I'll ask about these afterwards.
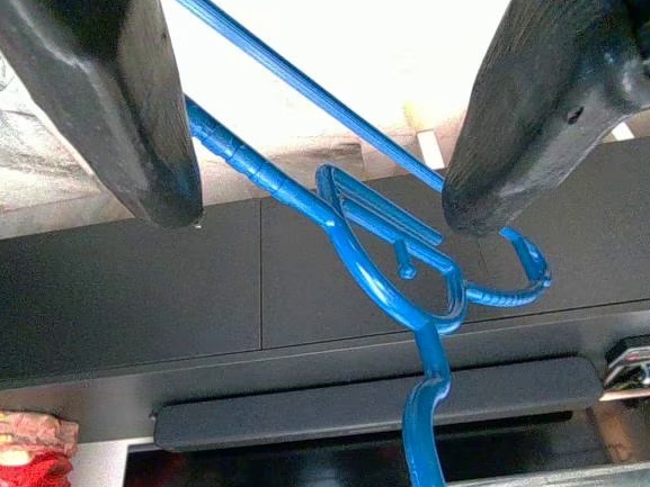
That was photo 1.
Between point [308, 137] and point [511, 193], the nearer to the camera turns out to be point [511, 193].
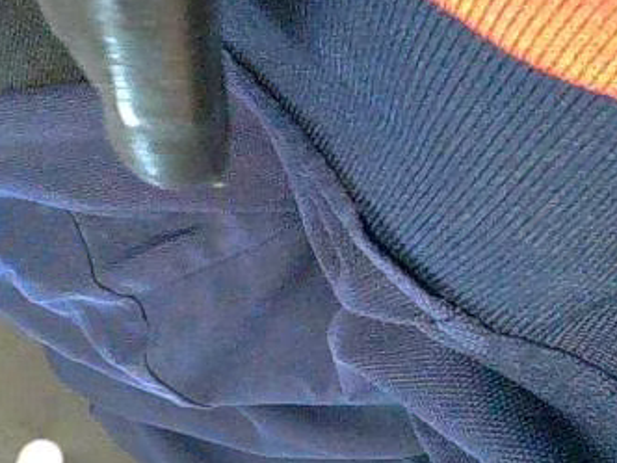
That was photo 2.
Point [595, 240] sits 8 centimetres from the camera.
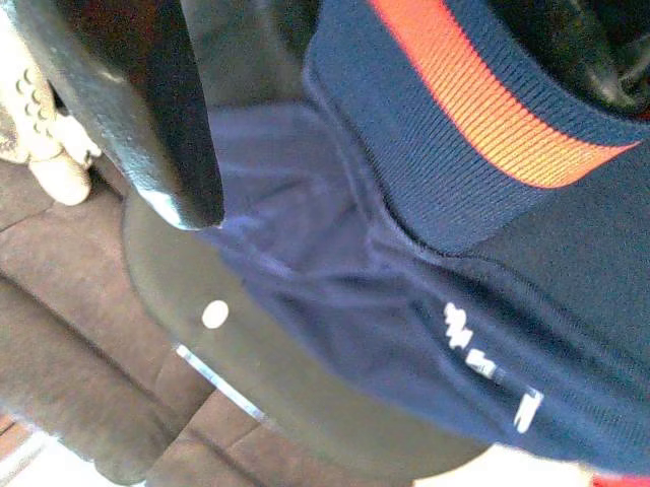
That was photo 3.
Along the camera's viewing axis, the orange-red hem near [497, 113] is 7 centimetres out.
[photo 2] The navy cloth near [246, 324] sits 16 centimetres from the camera.
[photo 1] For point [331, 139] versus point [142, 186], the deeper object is point [331, 139].
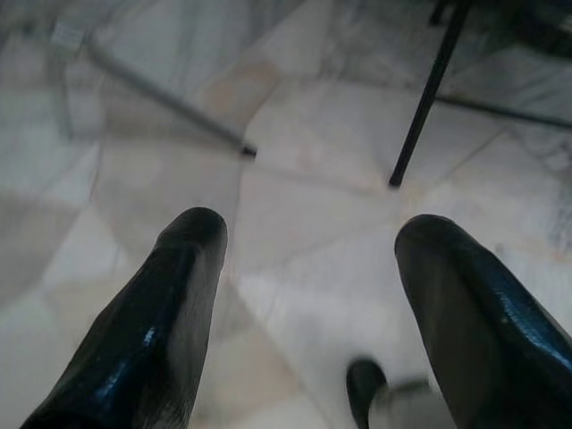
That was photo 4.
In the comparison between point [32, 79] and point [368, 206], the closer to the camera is point [368, 206].
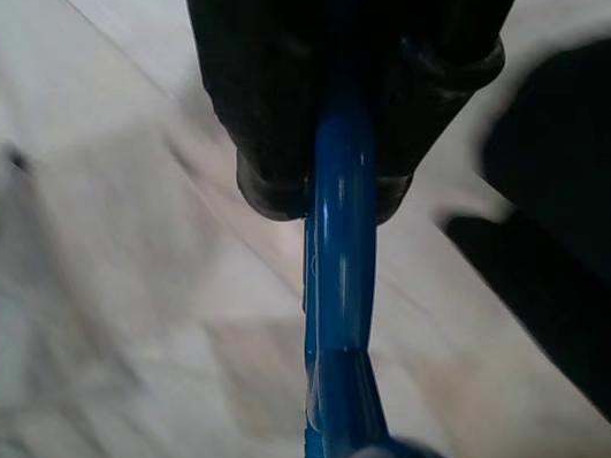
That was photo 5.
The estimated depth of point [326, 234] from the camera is 6 centimetres.
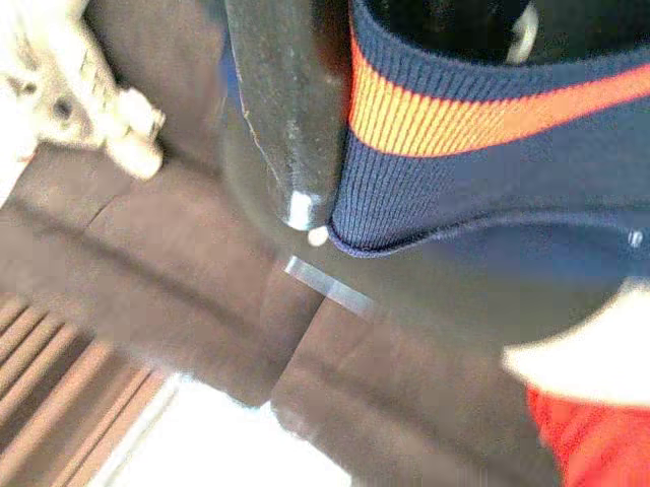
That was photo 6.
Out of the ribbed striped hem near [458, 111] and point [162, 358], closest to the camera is the ribbed striped hem near [458, 111].
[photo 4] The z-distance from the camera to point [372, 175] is 70 centimetres.
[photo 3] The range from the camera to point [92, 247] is 85 centimetres.
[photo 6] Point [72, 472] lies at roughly 109 centimetres from the camera.
